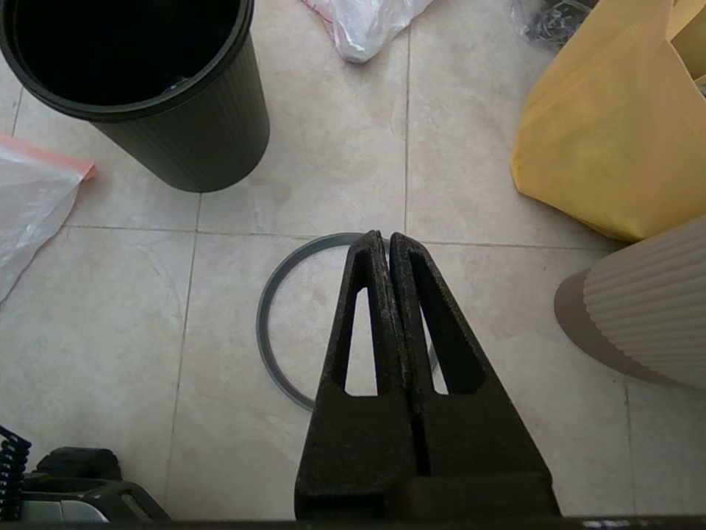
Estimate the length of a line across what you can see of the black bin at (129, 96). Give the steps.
Physical size ≈ 24.4 cm
Edge pixels: (34, 96), (263, 96)
Apparent size = 263 - 34 = 229 px
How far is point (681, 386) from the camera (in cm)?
63.6
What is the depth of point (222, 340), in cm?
65.6
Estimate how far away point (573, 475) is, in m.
0.609
